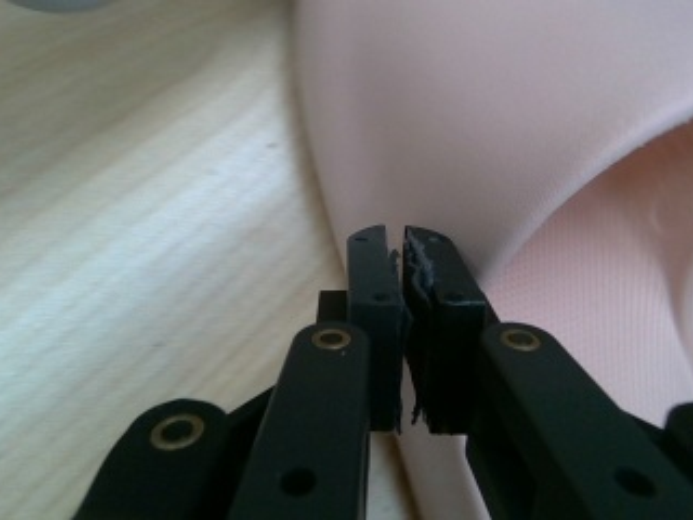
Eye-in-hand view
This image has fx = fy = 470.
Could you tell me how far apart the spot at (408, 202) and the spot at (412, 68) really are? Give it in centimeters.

around 2.8 cm

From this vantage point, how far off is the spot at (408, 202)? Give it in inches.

around 4.0 in

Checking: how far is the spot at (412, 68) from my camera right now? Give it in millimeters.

around 98 mm

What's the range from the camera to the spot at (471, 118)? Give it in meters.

around 0.090 m

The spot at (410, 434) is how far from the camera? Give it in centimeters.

around 10.7 cm

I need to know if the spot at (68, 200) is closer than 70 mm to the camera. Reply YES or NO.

NO

